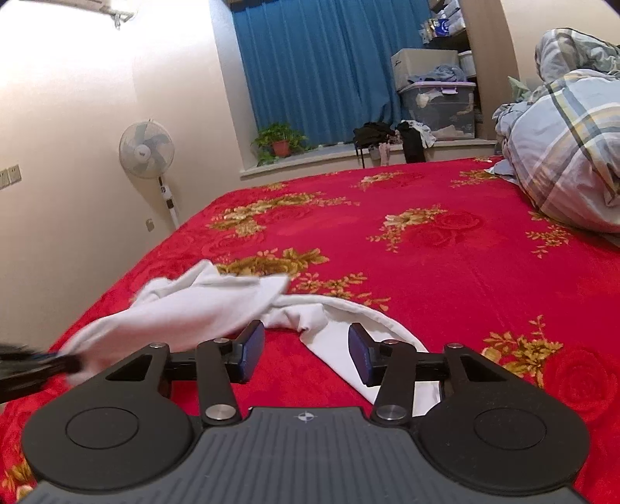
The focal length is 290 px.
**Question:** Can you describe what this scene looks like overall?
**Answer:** A large surface covered in a red, gold-flowered cloth fills most of the view, with a long white cloth lying on it and bundled plaid bedding on the right. Behind it are pale walls, a blue curtain, a white fan, a potted plant and some storage boxes. Dark gripper parts show along the bottom edge.

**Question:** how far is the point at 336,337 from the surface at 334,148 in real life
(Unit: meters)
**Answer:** 2.15 m

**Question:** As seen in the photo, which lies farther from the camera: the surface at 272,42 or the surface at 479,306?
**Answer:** the surface at 272,42

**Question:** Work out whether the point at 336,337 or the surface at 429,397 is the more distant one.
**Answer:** the point at 336,337

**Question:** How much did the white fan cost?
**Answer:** Can't tell from the photo.

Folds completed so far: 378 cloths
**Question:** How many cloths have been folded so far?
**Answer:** So far, 378 cloths have been folded.

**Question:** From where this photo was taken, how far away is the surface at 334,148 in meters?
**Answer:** 2.29 m

